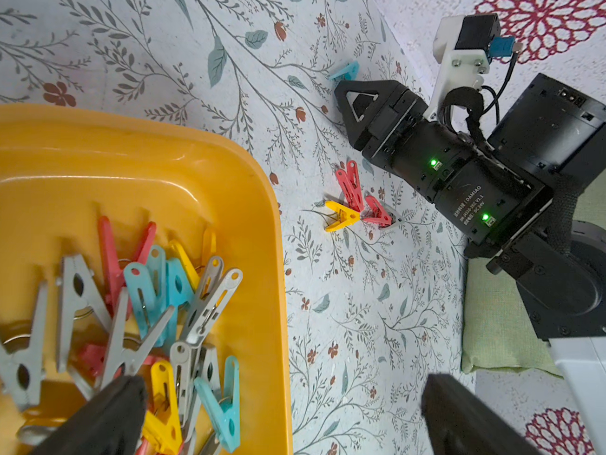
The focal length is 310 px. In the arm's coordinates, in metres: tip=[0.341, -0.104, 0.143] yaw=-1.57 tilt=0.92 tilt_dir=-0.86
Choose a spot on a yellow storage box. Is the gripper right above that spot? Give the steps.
Yellow storage box: pixel (12, 169)
Where the gripper would land: (142, 320)
Offset right in the image ≈ -0.060 m
Offset up in the image ≈ 0.075 m
Image right, in the arm's axes = (cos(yaw), sin(yaw)) = (cos(-1.57), sin(-1.57)) = (0.001, -1.000)
Image up, in the arm's axes = (-sin(yaw), cos(yaw)) = (1.000, 0.001)
Move = offset right × image right + offset up × image up = -0.060 × (0.001, -1.000) + 0.075 × (1.000, 0.001) = (0.075, 0.060) m
Goal = tip + move = (0.341, -0.104) + (0.075, 0.060) = (0.416, -0.044) m
Distance to move = √(0.075² + 0.060²) = 0.096 m
Lined up (within 0.02 m)? 0.096 ≥ 0.02, so no
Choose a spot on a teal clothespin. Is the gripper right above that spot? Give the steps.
Teal clothespin: pixel (346, 69)
Where the gripper would land: (142, 320)
Offset right in the image ≈ 0.221 m
Offset up in the image ≈ 0.228 m
Image right, in the arm's axes = (cos(yaw), sin(yaw)) = (cos(-1.57), sin(-1.57)) = (0.001, -1.000)
Image up, in the arm's axes = (-sin(yaw), cos(yaw)) = (1.000, 0.001)
Move = offset right × image right + offset up × image up = 0.221 × (0.001, -1.000) + 0.228 × (1.000, 0.001) = (0.228, -0.221) m
Goal = tip + move = (0.341, -0.104) + (0.228, -0.221) = (0.569, -0.325) m
Distance to move = √(0.228² + (-0.221)²) = 0.318 m
Lined up (within 0.02 m)? 0.318 ≥ 0.02, so no
